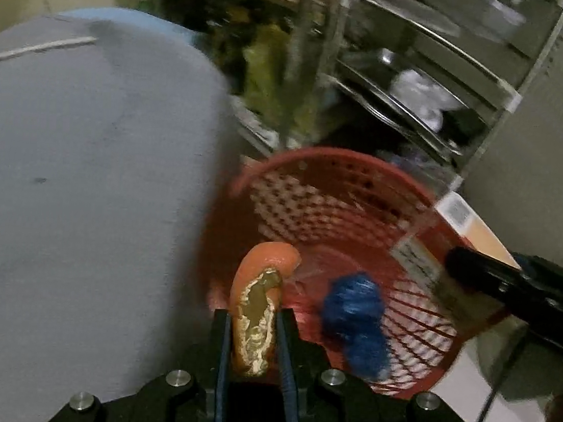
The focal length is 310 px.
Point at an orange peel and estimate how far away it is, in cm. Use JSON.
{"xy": [256, 296], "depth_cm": 11.9}
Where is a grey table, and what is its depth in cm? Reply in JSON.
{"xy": [46, 174], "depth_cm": 20.3}
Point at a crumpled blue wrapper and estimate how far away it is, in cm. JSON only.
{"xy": [355, 314], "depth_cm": 28.7}
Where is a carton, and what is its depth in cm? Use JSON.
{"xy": [462, 215], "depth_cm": 15.4}
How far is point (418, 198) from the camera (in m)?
0.280
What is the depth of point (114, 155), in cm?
21.1
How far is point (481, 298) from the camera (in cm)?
14.0
